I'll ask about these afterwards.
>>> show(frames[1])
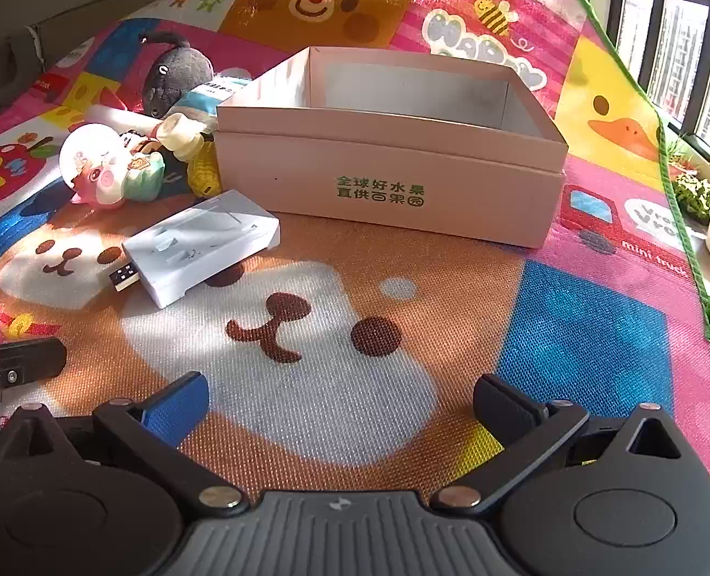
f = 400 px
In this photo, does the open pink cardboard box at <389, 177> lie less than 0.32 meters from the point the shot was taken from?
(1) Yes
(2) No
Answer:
(1)
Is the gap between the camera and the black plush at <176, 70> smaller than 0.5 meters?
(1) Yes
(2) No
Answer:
(1)
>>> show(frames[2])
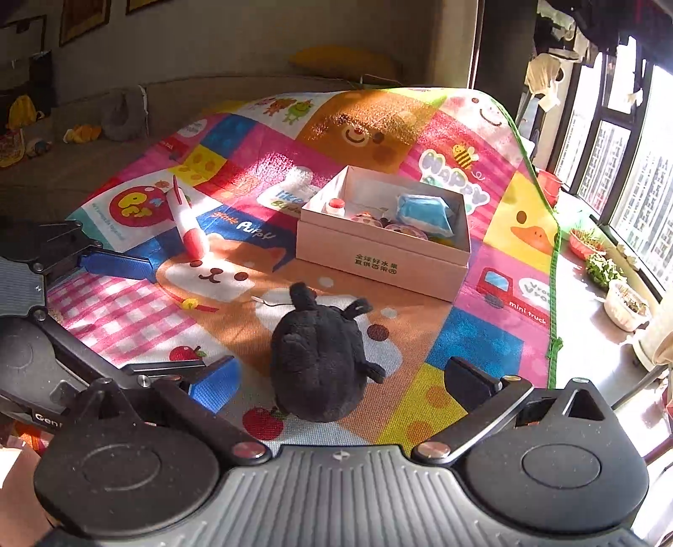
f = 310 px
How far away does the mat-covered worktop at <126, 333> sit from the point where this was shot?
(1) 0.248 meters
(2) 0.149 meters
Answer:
(1)
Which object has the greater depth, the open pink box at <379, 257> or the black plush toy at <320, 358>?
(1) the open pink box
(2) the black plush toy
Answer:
(1)
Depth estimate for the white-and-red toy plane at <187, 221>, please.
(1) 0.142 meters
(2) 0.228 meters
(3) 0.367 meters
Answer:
(3)
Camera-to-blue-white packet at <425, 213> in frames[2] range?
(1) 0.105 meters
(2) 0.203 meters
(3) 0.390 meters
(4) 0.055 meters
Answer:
(3)
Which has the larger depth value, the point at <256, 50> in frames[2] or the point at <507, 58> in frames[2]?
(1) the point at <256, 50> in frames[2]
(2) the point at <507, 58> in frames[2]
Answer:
(1)
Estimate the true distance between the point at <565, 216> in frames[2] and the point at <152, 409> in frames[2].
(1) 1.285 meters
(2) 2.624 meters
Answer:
(2)
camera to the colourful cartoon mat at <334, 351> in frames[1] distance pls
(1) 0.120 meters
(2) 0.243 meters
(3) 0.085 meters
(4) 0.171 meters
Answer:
(4)
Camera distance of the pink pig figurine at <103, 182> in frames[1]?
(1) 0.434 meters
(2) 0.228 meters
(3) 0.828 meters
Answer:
(2)
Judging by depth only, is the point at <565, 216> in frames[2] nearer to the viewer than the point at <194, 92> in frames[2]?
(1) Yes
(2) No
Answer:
(2)
